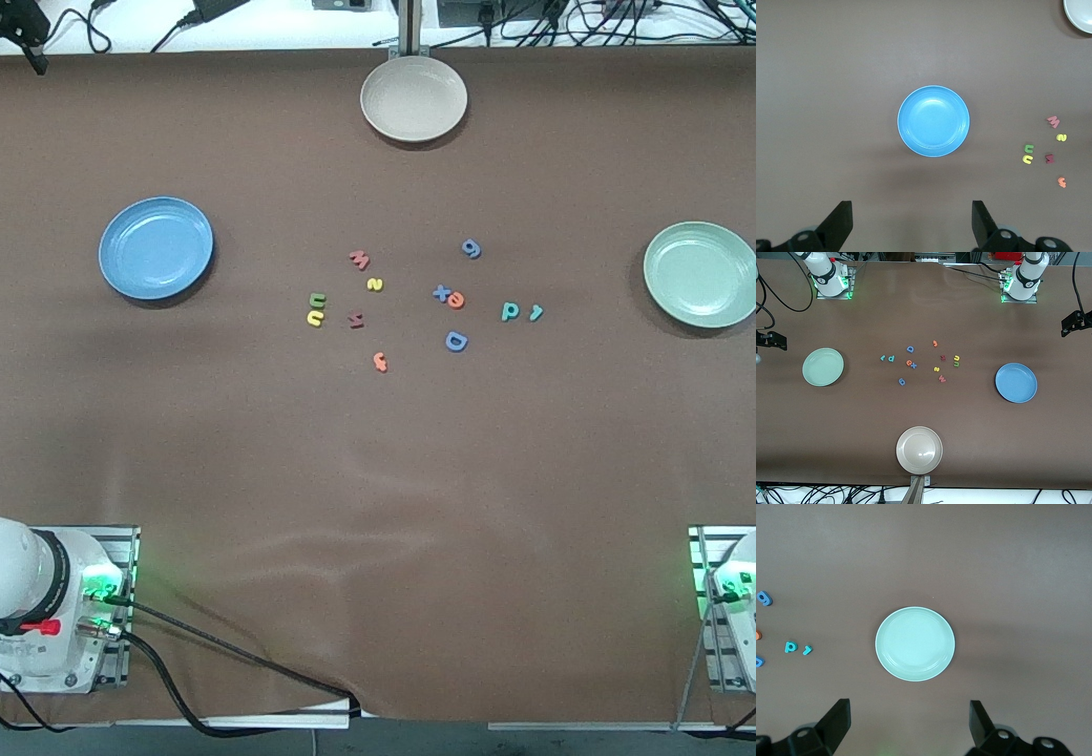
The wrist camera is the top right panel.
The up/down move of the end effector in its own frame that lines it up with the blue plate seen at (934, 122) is 4.2 cm up.
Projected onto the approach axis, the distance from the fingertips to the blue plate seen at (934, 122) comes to 41.9 cm.
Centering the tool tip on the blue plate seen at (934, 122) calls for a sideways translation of 3.4 cm right.
